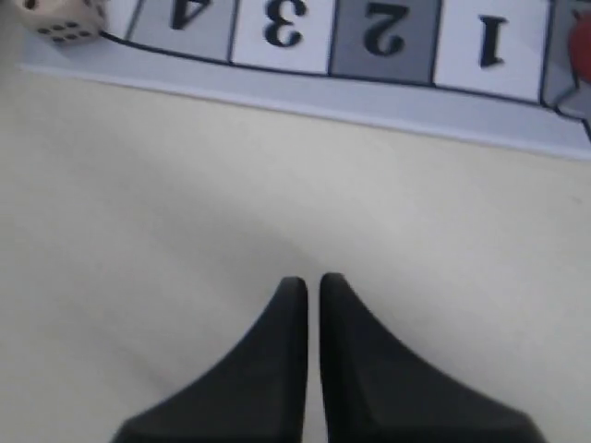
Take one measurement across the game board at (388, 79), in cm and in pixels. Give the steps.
Physical size ≈ 21.9 cm
Edges: (95, 79), (581, 79)
Size in the image = 581 - 95 = 486 px
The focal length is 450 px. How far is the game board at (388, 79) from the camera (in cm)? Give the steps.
Depth = focal length · physical size / size in the image = 450 · 21.9 / 486 = 20.3 cm
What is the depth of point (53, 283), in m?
0.213
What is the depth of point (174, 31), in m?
0.214
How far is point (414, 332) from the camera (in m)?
0.201
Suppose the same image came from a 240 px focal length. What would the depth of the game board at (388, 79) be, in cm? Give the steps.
Depth = focal length · physical size / size in the image = 240 · 21.9 / 486 = 10.8 cm
